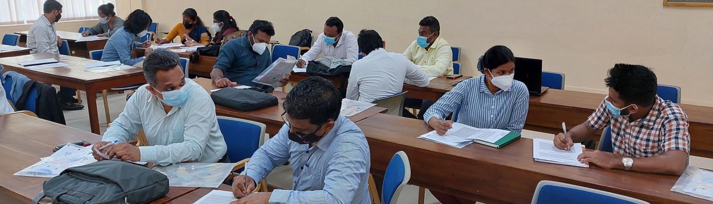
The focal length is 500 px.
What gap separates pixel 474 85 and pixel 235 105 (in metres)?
1.42

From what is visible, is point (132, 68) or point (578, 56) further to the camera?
point (578, 56)

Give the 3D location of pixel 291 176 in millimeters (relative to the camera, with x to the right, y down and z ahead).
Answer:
(-464, 526, 3535)

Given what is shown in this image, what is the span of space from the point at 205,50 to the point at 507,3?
350 centimetres

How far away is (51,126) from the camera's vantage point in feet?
8.39

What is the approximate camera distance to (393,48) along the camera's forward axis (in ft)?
22.4

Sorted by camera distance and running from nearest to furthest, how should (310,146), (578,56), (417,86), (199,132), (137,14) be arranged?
1. (310,146)
2. (199,132)
3. (417,86)
4. (137,14)
5. (578,56)

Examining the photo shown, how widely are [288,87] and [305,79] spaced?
4.70 m

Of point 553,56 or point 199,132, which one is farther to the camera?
point 553,56

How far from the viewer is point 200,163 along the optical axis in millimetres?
2090

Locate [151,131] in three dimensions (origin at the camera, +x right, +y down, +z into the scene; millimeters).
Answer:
(-928, 132, 2252)

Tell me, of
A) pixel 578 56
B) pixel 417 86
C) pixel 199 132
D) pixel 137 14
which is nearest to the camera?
pixel 199 132

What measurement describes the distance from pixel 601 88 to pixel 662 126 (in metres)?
3.96

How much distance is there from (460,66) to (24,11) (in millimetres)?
7271

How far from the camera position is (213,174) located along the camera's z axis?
1.94 m

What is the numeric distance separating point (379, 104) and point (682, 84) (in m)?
3.77

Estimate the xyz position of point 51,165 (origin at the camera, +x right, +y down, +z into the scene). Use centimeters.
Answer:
(-121, 25, 198)

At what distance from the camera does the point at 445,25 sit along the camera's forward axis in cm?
637

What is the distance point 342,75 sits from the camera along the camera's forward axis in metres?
4.12

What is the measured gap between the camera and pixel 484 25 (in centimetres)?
611

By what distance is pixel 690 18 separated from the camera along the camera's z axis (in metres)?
5.05

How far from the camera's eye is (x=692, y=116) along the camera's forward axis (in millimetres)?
2918

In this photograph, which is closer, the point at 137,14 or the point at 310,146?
the point at 310,146
